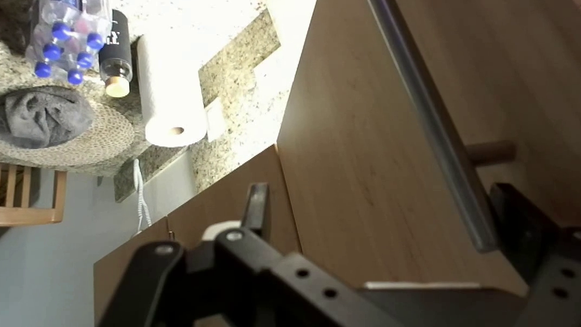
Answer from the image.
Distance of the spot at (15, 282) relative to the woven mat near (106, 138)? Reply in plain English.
Measured in 3D, the distance from the woven mat near (106, 138) to the spot at (15, 282) is 1264 millimeters.
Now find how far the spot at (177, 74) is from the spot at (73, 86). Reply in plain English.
The straight-line distance between the spot at (73, 86) and the spot at (177, 74) is 262 millimeters.
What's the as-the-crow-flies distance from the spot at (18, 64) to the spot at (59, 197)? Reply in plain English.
Measured in 3D, the distance from the spot at (18, 64) to the spot at (59, 197) is 759 millimeters.
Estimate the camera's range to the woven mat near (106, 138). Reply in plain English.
The camera is separated from the woven mat near (106, 138) by 1273 millimeters.
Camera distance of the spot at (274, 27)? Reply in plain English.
Seen from the camera, the spot at (274, 27) lies at a depth of 1066 millimeters.
